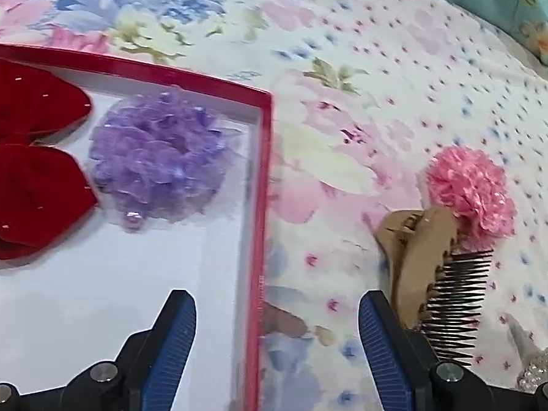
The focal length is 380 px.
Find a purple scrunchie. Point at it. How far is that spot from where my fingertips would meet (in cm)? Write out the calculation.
Where the fingertips would meet: at (275, 300), depth ≈ 13.1 cm
Purple scrunchie: at (159, 155), depth ≈ 19.6 cm
Ahead = object depth - fingertip depth = 19.6 - 13.1 = 6.5 cm
Right of the fingertips ≈ -6.2 cm
Down from the fingertips ≈ -6.0 cm
Total distance = √(ahead² + right² + down²) = √(6.5² + (-6.2)² + (-6.0)²) = 10.8 cm
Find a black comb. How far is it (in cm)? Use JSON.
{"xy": [456, 308], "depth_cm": 22.8}
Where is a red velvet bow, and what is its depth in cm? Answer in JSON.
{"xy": [29, 162], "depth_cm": 17.2}
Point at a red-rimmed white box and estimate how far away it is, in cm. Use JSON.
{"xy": [260, 192], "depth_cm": 20.6}
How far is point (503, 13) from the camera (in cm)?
43.0
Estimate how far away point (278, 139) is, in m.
0.259
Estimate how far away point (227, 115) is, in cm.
24.6
